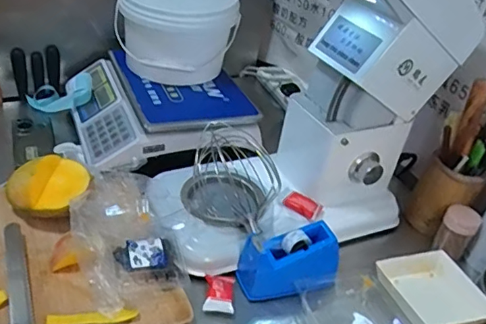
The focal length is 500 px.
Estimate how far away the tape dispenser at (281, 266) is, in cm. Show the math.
Opposite edges: (235, 274), (339, 251)
True size ≈ 15.4 cm
Size in the image = √((339 - 235)² + (274 - 251)²) = 107 px
Distance = focal length × true size / size in the image = 500 × 15.4 / 107 = 72.0 cm
